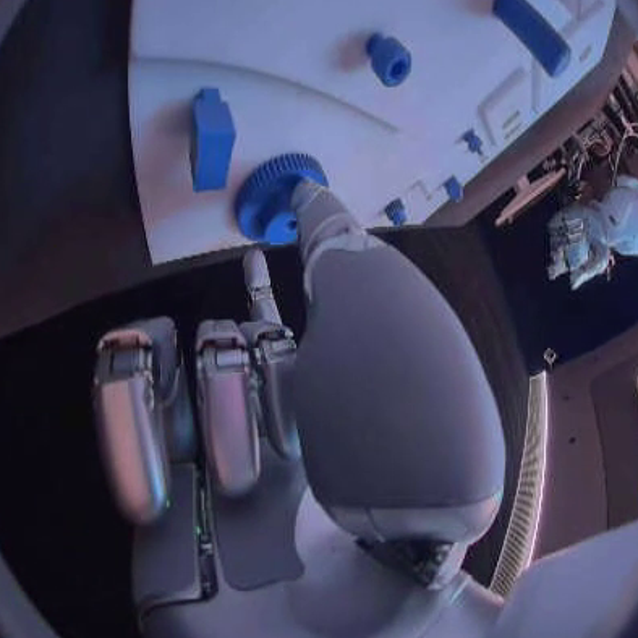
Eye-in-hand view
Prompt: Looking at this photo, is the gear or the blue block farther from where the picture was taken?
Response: I'd go with the gear.

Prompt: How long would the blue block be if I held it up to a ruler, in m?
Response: 0.033 m.

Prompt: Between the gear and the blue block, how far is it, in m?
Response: About 0.059 m apart.

